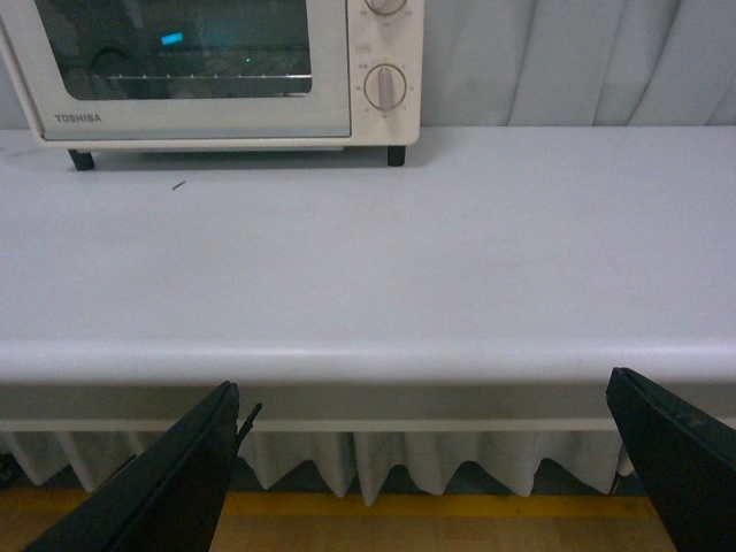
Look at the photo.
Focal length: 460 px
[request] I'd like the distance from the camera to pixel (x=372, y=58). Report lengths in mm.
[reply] Approximately 406 mm
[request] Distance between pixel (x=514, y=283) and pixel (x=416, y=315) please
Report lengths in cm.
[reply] Approximately 7.4 cm
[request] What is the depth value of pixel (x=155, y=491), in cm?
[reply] Approximately 6.9 cm
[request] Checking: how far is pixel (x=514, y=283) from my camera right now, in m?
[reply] Approximately 0.294 m
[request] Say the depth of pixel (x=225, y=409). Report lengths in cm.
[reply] Approximately 9.3 cm
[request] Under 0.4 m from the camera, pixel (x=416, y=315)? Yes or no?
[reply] Yes
